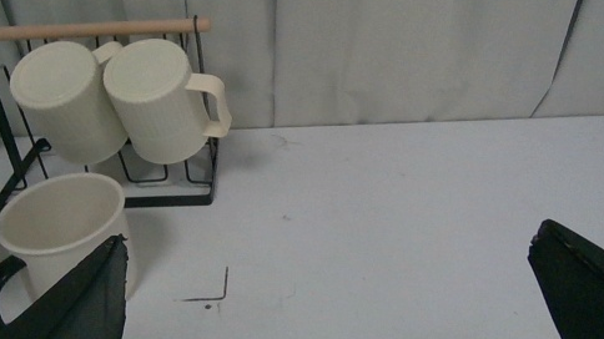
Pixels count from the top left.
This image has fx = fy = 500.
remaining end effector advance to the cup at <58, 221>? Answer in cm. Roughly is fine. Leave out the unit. 25
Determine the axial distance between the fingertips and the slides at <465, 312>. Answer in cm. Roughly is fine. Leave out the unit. no slides in view
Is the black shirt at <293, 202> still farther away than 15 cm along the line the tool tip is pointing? no black shirt in this image
